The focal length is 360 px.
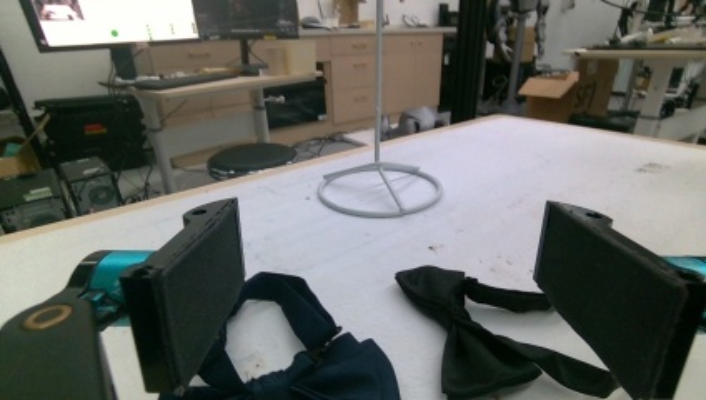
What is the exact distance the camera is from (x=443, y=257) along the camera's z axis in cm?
28.2

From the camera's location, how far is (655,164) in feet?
1.506

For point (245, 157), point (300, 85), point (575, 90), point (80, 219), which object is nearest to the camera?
point (80, 219)

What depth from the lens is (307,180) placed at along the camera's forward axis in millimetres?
437

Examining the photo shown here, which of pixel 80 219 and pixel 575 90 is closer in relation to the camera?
pixel 80 219

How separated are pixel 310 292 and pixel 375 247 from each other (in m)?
0.092

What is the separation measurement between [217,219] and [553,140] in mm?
599

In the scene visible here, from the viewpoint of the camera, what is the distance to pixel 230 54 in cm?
239.2

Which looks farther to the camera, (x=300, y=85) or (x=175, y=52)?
(x=300, y=85)

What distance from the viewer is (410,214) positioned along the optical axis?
0.351 metres

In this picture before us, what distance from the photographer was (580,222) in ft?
0.276

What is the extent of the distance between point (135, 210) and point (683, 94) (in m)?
3.144

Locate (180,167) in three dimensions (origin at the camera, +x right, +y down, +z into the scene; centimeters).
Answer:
(-120.9, -22.6, 252.5)

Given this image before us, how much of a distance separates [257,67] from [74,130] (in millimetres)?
1413

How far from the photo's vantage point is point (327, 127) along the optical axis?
3084 millimetres

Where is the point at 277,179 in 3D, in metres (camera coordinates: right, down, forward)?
(-0.094, -0.025, 0.448)

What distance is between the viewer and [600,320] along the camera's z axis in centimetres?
7.6

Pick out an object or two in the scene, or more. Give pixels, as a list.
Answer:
- black bow tie (478, 345)
- navy bow tie (308, 354)
